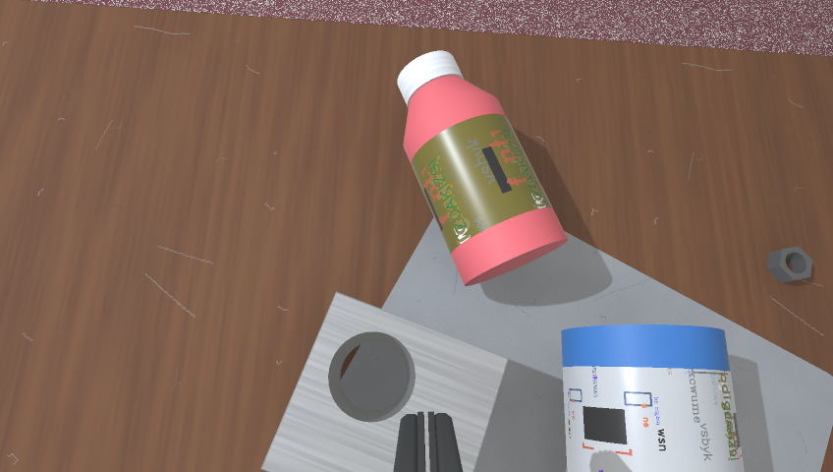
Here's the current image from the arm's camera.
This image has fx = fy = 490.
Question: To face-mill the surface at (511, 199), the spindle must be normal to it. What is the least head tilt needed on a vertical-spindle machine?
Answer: ~3°

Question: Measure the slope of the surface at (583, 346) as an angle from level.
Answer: ~69°

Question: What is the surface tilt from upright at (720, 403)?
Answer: ~66°

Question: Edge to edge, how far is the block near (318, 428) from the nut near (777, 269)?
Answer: ~16 cm

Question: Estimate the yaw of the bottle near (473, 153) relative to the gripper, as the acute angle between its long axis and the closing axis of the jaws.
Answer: ~69°

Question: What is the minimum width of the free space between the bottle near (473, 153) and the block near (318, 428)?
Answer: ~3 cm

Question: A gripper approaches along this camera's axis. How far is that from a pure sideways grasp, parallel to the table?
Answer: ~74°

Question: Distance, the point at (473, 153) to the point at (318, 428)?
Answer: ~12 cm

